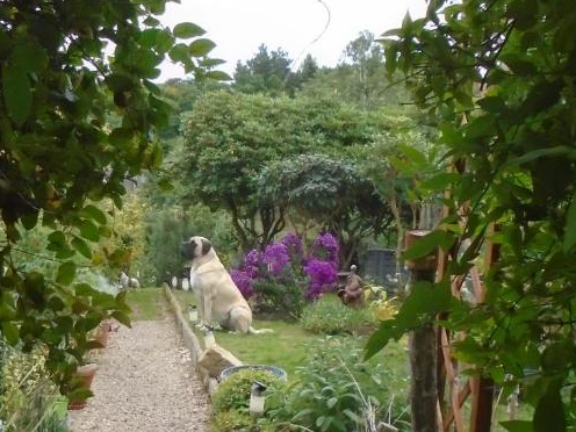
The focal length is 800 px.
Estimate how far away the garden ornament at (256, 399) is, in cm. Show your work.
Endpoints: (259, 381), (255, 417)
True size ≈ 34.6 cm
Size in the image = √((259 − 255)² + (417 − 381)²) = 36 px
Depth = focal length × true size / size in the image = 800 × 34.6 / 36 = 768.9 cm
